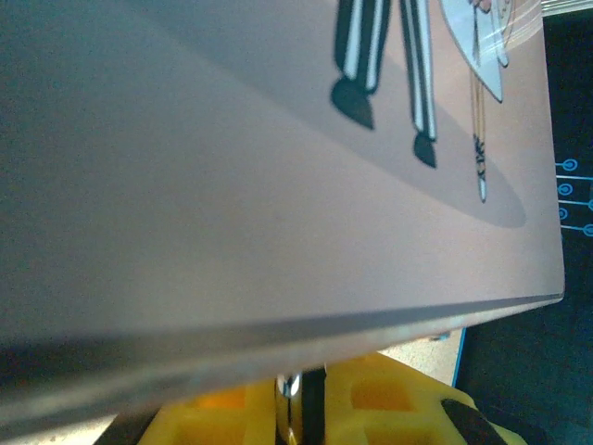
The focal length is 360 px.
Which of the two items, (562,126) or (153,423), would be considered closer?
(153,423)

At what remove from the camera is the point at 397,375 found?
6.9 centimetres

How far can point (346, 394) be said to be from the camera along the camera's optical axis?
0.208ft

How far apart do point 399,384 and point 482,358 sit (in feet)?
2.03

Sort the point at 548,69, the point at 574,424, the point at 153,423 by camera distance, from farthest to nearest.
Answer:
1. the point at 548,69
2. the point at 574,424
3. the point at 153,423

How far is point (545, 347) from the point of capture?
1.741 feet

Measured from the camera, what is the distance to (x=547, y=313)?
533 millimetres

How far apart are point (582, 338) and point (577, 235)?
0.482 feet

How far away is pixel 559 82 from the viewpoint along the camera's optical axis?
542 mm

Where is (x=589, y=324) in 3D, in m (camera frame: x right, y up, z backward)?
(0.411, -0.143, -0.501)

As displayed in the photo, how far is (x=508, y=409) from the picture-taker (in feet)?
1.82

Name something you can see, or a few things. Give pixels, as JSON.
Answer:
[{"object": "padlock", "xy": [314, 407]}]

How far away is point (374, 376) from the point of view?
0.07 metres

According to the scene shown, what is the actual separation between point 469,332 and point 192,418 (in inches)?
25.22

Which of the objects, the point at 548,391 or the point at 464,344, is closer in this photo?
the point at 548,391

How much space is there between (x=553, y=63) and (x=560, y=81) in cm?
3.1

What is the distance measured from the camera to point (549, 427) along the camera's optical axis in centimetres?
52.1

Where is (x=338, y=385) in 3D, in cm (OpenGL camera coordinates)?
(0.8, -3.0, -6.5)
